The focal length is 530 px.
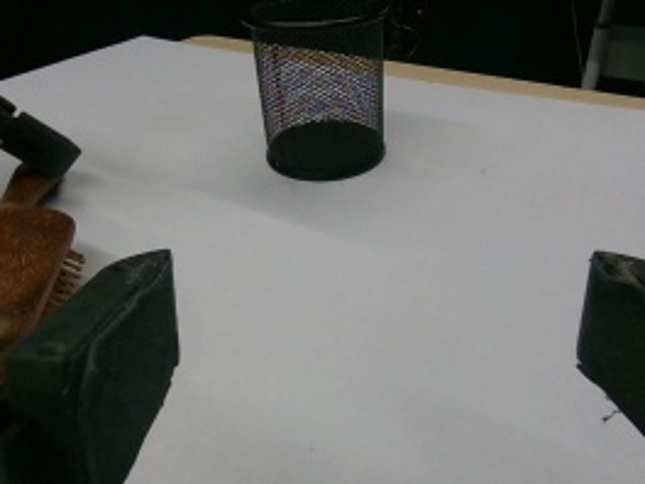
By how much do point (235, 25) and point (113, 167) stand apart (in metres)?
1.44

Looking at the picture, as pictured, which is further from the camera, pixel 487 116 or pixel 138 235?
pixel 487 116

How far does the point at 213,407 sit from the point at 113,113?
1.127 feet

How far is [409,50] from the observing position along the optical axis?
6.853 ft

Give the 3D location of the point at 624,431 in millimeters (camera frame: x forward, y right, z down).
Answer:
(183, 106, 66)

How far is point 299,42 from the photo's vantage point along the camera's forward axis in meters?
0.29

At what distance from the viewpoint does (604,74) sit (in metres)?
1.50

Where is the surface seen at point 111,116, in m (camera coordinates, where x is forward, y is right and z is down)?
(0.462, -0.183, -0.109)

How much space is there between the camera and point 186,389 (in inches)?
8.39

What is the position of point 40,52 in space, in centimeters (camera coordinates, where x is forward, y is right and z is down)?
(139.5, -73.7, -49.5)

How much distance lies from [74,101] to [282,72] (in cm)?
28.2

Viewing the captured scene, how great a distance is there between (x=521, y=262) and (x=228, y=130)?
0.831 feet

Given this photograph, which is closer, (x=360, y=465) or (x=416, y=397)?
(x=360, y=465)

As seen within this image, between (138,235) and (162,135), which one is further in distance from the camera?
(162,135)

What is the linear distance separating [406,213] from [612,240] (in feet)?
0.35

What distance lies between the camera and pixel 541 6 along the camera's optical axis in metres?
1.84

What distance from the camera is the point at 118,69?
1.865 ft

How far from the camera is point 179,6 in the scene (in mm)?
1645

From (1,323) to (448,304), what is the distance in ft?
0.60

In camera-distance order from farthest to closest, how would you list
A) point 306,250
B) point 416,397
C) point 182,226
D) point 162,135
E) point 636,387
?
point 162,135
point 182,226
point 306,250
point 416,397
point 636,387

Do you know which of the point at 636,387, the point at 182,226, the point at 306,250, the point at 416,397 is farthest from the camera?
the point at 182,226

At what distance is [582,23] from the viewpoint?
181.8 centimetres

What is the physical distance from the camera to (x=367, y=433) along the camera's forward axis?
19.0 cm
